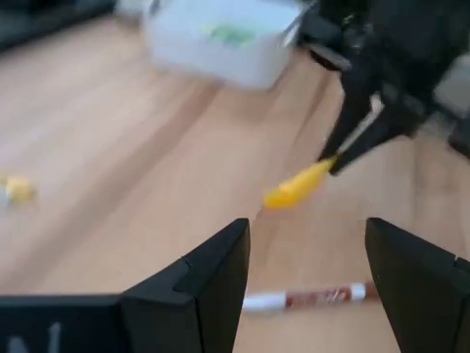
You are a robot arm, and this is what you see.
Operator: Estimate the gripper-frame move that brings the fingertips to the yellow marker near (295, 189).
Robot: 0.1 cm left, 3.2 cm down and 12.2 cm forward.
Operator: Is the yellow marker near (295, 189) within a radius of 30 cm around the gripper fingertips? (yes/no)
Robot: Yes.
